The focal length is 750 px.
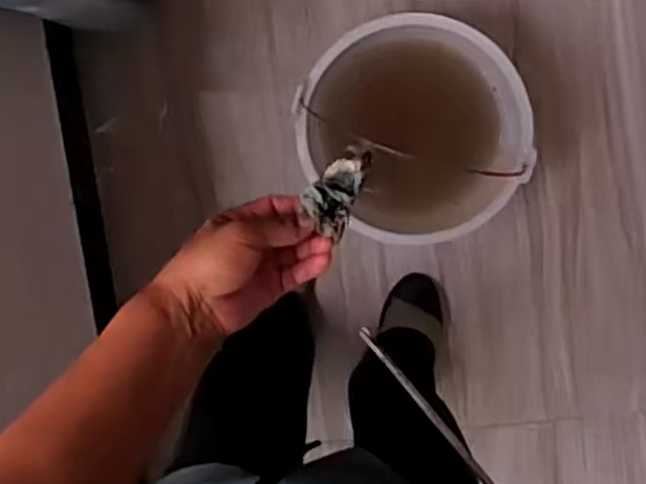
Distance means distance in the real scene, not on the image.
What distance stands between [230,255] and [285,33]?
685 millimetres

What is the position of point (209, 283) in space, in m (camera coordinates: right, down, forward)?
(-0.074, 0.026, 0.495)

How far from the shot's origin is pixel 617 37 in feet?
3.517

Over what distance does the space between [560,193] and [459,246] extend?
170 mm

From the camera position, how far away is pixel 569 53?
1.080 meters

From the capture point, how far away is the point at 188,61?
3.628 feet

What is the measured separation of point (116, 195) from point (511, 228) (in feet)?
1.972

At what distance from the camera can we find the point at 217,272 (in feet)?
1.625

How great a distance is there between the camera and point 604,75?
3.557 ft

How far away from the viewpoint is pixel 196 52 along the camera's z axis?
1.103 metres

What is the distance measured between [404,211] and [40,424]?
2.150 ft

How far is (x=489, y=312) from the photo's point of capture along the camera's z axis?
45.85 inches

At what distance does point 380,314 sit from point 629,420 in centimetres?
41.8

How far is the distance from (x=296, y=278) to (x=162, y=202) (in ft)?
2.059

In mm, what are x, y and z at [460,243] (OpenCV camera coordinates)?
(211, 1, 1145)

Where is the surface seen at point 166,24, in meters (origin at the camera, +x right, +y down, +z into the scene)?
(-0.228, -0.319, 1.087)

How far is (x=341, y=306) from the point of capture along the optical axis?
1.166 meters

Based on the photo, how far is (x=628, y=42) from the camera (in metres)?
1.075
